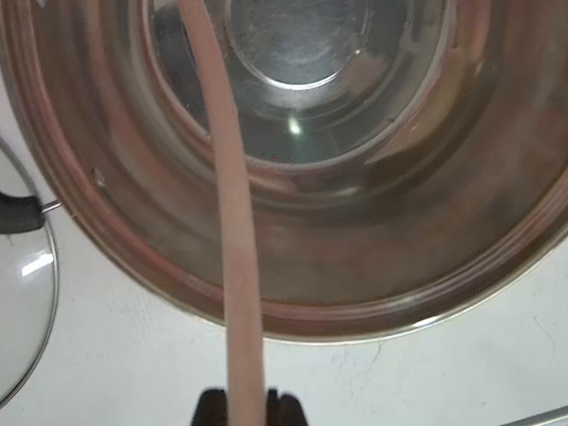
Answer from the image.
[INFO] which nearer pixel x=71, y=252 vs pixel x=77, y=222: pixel x=77, y=222
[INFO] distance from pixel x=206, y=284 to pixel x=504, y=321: 25.6 centimetres
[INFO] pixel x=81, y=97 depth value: 21.6 centimetres
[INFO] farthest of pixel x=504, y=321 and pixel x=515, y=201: pixel x=504, y=321
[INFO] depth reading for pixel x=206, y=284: 22.8 centimetres
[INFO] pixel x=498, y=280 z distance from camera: 24.0 centimetres
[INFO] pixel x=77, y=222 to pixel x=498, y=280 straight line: 18.3 centimetres
